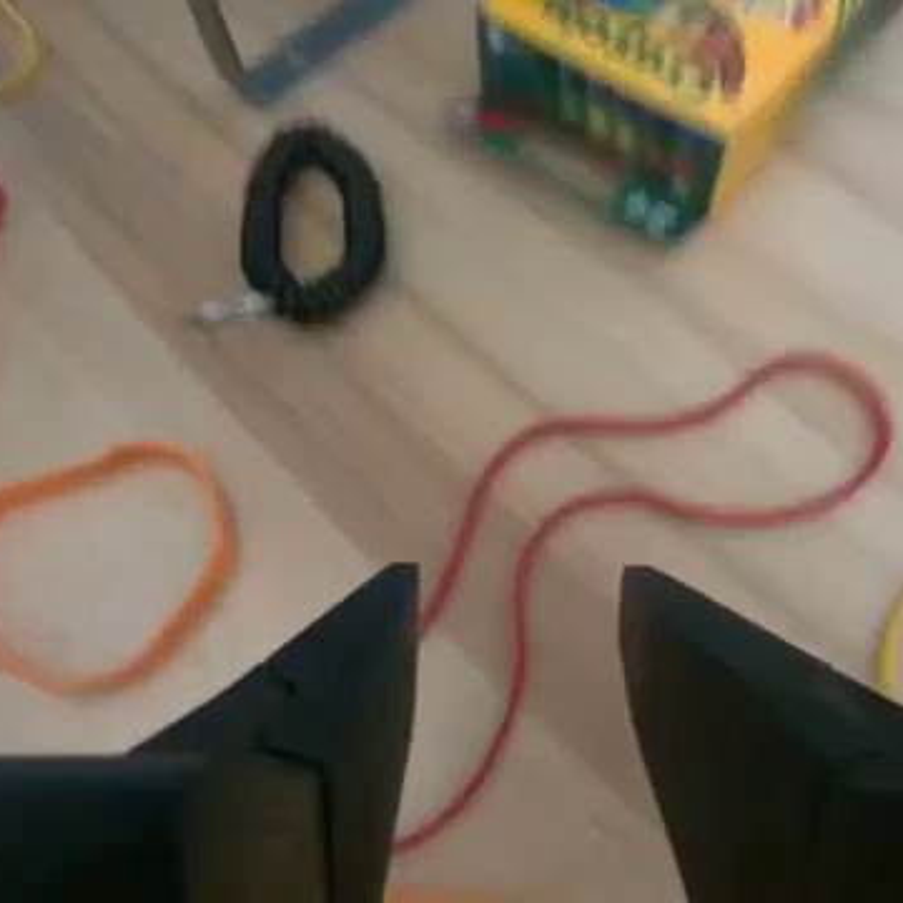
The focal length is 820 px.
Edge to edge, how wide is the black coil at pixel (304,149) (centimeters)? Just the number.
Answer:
3.5
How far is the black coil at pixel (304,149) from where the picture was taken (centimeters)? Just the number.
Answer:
20.9
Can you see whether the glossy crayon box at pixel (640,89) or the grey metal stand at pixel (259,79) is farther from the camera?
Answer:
grey metal stand
